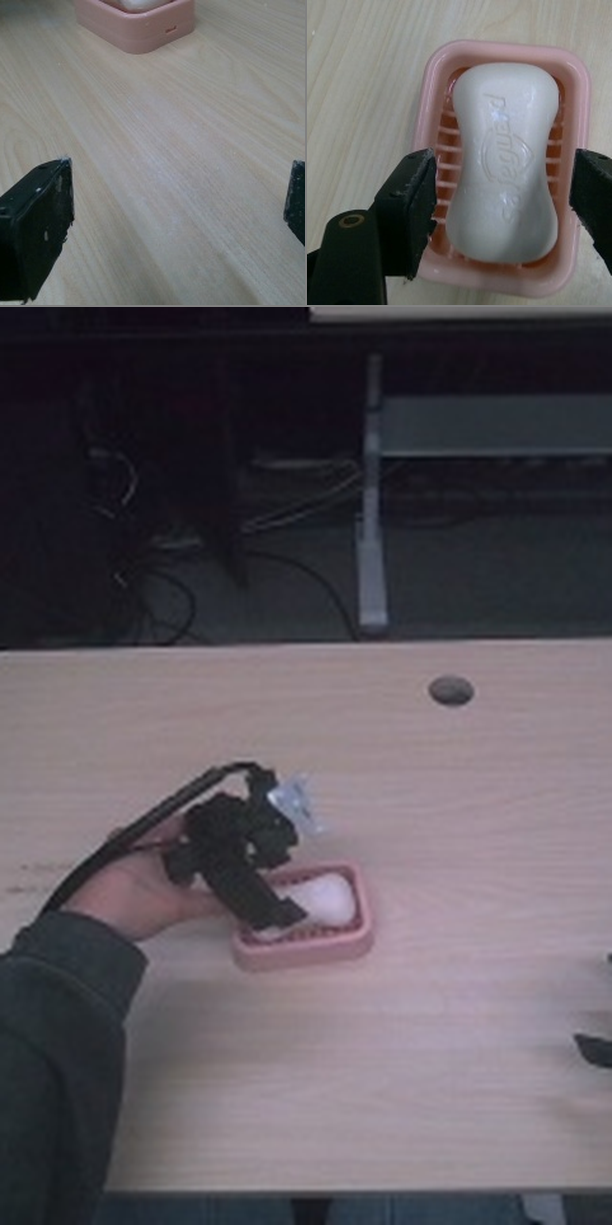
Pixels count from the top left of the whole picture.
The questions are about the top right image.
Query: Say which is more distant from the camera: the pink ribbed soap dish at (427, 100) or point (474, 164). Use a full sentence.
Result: Of the pink ribbed soap dish at (427, 100) and point (474, 164), the one sitting further away is the pink ribbed soap dish at (427, 100).
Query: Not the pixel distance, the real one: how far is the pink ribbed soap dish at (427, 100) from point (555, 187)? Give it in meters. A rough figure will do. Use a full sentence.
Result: The distance separating the pink ribbed soap dish at (427, 100) and point (555, 187) is roughly 0.08 meters.
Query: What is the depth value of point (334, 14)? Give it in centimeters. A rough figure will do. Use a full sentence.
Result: The estimated depth of point (334, 14) from the camera is 19 centimeters.
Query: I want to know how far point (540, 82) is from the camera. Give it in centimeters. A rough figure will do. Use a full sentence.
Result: Point (540, 82) has a depth from the camera of 12 centimeters.
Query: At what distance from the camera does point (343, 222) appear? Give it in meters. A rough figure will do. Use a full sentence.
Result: Along the camera's viewing axis, point (343, 222) is 0.07 meters out.
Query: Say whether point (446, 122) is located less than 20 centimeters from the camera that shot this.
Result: Yes.
